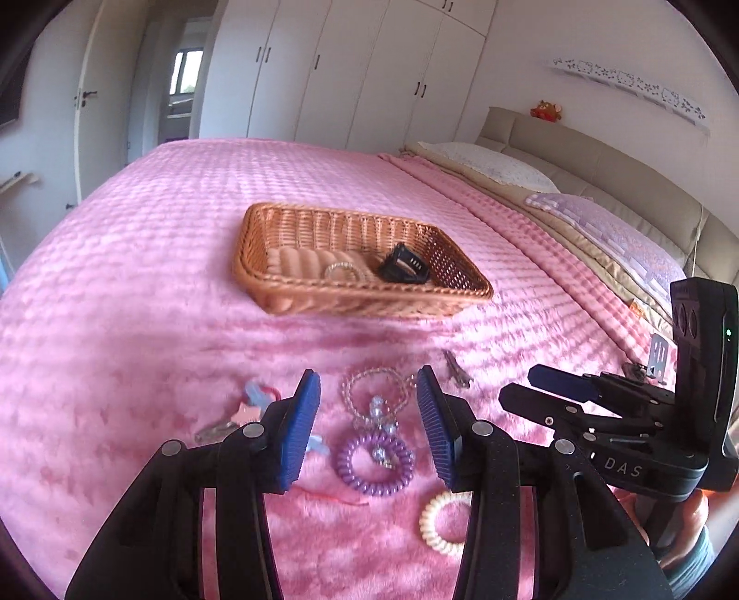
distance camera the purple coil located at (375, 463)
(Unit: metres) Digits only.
0.186

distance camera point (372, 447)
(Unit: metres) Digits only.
0.197

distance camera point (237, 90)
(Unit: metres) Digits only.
1.358

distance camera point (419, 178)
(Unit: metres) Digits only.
1.094

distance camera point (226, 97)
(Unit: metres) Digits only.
1.359

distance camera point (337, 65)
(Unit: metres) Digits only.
1.482

